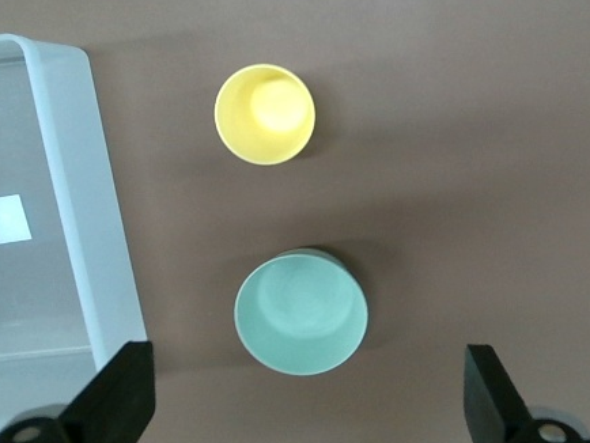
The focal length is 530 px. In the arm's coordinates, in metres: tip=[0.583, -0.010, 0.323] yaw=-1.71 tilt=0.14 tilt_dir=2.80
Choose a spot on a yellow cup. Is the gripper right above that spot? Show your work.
Yellow cup: pixel (264, 106)
Where the gripper would land: (344, 140)
Gap right in the picture ≈ -0.071 m
Gap up in the picture ≈ 0.033 m
Picture right, in the arm's axes = (cos(yaw), sin(yaw)) = (cos(-1.71), sin(-1.71)) = (-0.139, -0.990)
Picture up, in the arm's axes = (-sin(yaw), cos(yaw)) = (0.990, -0.139)
Move = gap right × picture right + gap up × picture up = -0.071 × (-0.139, -0.990) + 0.033 × (0.990, -0.139) = (0.043, 0.066) m
New position = tip + move = (0.583, -0.010) + (0.043, 0.066) = (0.626, 0.056) m
Distance to move = √(0.043² + 0.066²) = 0.079 m
Lined up (within 0.02 m)? 0.079 ≥ 0.02, so no
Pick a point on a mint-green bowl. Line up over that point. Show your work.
Mint-green bowl: pixel (301, 305)
Where the gripper would land: (344, 140)
Gap right in the picture ≈ -0.047 m
Gap up in the picture ≈ -0.165 m
Picture right, in the arm's axes = (cos(yaw), sin(yaw)) = (cos(-1.71), sin(-1.71)) = (-0.139, -0.990)
Picture up, in the arm's axes = (-sin(yaw), cos(yaw)) = (0.990, -0.139)
Move = gap right × picture right + gap up × picture up = -0.047 × (-0.139, -0.990) + (-0.165) × (0.990, -0.139) = (-0.157, 0.069) m
New position = tip + move = (0.583, -0.010) + (-0.157, 0.069) = (0.426, 0.059) m
Distance to move = √((-0.157)² + 0.069²) = 0.171 m
Lined up before moving (within 0.02 m)? 0.171 ≥ 0.02, so no
